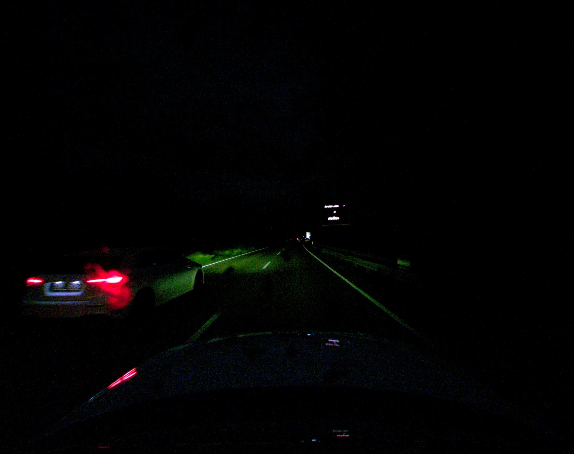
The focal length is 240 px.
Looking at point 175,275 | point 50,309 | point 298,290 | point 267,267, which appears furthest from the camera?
point 267,267

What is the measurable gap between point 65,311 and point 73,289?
29 cm

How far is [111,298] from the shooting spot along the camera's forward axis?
144 inches

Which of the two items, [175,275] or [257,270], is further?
[257,270]

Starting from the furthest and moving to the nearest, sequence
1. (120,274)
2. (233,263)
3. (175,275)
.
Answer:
1. (233,263)
2. (175,275)
3. (120,274)

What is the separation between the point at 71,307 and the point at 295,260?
1508 centimetres

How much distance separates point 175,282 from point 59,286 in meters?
2.68

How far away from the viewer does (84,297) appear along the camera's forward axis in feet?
10.7

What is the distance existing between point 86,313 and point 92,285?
0.41 m

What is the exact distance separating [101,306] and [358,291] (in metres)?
5.88

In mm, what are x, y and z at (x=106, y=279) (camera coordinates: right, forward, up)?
(-2755, 3706, -795)

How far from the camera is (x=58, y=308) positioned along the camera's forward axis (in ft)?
9.79

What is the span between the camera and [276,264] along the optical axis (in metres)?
14.6

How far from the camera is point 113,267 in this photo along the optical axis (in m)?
3.77

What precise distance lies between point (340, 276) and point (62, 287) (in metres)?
8.27

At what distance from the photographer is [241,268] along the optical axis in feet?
42.6

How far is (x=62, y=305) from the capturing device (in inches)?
119

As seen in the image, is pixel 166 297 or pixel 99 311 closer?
pixel 99 311

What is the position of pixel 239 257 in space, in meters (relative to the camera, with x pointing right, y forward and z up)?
(-4.07, 20.78, -2.61)

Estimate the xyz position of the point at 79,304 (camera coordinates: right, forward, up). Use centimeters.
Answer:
(-272, 318, -101)

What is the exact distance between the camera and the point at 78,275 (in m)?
3.37

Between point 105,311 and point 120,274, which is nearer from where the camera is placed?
point 105,311

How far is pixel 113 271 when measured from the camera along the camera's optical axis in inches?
153
